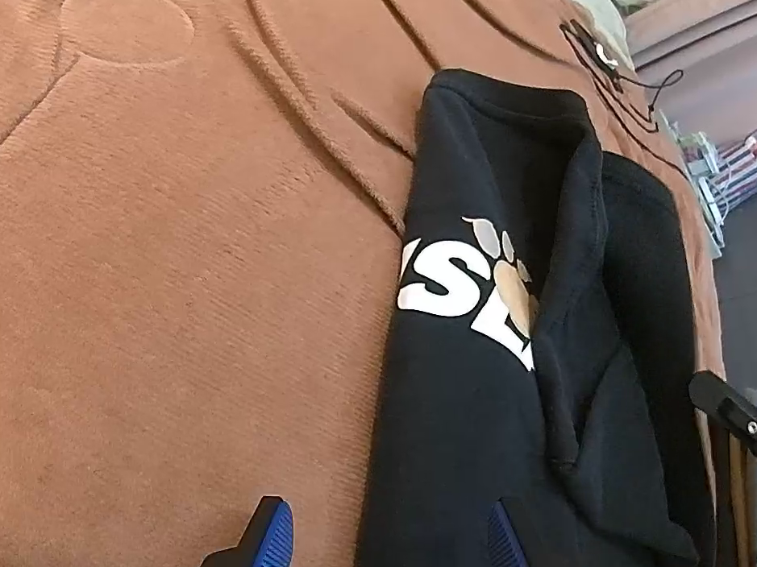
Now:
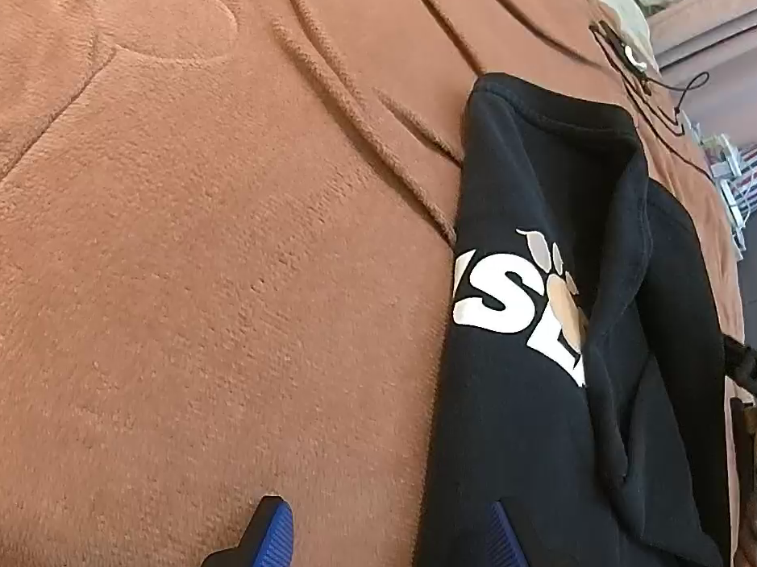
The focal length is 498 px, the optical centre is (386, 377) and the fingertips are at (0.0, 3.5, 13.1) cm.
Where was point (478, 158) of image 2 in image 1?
[429, 151]
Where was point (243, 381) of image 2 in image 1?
[188, 366]
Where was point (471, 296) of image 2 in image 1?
[414, 282]
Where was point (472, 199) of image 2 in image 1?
[422, 191]
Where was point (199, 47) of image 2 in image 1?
[156, 51]
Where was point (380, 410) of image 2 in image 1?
[324, 395]
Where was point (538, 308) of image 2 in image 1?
[483, 293]
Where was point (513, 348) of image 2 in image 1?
[457, 331]
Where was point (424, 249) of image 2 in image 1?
[372, 239]
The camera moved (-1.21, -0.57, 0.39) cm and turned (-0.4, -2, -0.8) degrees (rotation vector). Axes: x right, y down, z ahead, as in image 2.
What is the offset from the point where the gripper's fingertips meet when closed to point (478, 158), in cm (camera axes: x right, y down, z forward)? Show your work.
In image 1: (429, 151)
Lens distortion: too large to triangulate
Depth ~ 20.0 cm
Right of the camera ~ 4.0 cm
Down from the camera ~ -9.6 cm
Offset = (right, down, depth) - fingertips = (4.0, -9.6, 20.0) - (0.0, 3.5, 13.1) = (4.0, -13.1, 6.9) cm
Would the fingertips close on that exact spot? no
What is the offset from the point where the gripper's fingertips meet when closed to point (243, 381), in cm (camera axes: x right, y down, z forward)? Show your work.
In image 1: (188, 366)
Lens distortion: too large to triangulate
Depth ~ 12.2 cm
Right of the camera = (x - centre x) * depth / focal length = (243 - 386) * 12.2 / 498 = -3.5 cm
Down from the camera = (y - centre y) * depth / focal length = (381 - 377) * 12.2 / 498 = 0.1 cm
Offset = (right, down, depth) - fingertips = (-3.5, 0.1, 12.2) - (0.0, 3.5, 13.1) = (-3.5, -3.4, -0.9) cm
Would the fingertips close on that exact spot? no
